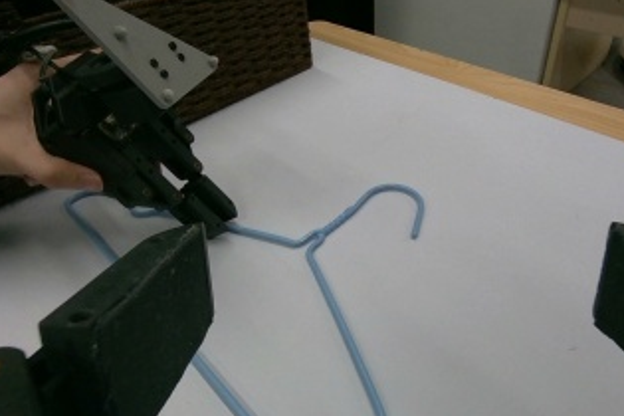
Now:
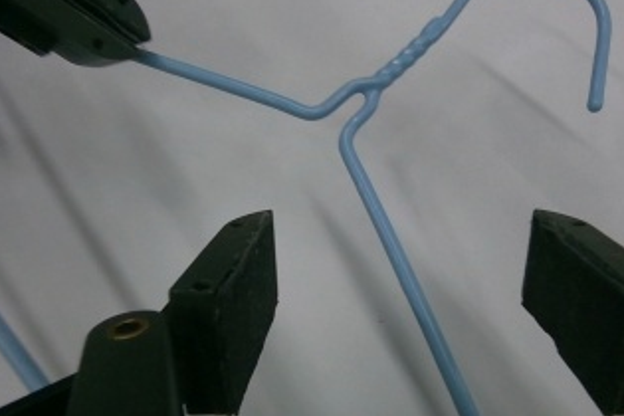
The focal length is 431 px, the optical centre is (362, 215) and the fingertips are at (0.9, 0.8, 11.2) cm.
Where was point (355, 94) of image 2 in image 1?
[314, 235]
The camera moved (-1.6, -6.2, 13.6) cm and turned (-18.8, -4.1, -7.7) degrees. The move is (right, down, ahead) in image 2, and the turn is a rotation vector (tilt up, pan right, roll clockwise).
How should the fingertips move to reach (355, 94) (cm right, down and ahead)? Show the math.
In image 1: (314, 235)
Lens distortion: small
Corrected for the turn = (314, 235) rotated by (18.8, 4.1, 7.7) degrees = (351, 86)
Shift in y = 86 − 94 = -8 px, too small to triangulate
Depth ≈ 17.8 cm
Right of the camera = (x − centre x) × depth ÷ focal length = (355 − 362) × 17.8 ÷ 431 = -0.3 cm
Down from the camera = (y − centre y) × depth ÷ focal length = (94 − 215) × 17.8 ÷ 431 = -5.0 cm
From the fingertips = (right, down, depth) − fingertips = (-0.3, -5.0, 17.8) − (0.9, 0.8, 11.2) = (-1.2, -5.8, 6.6) cm
Between the fingers? no
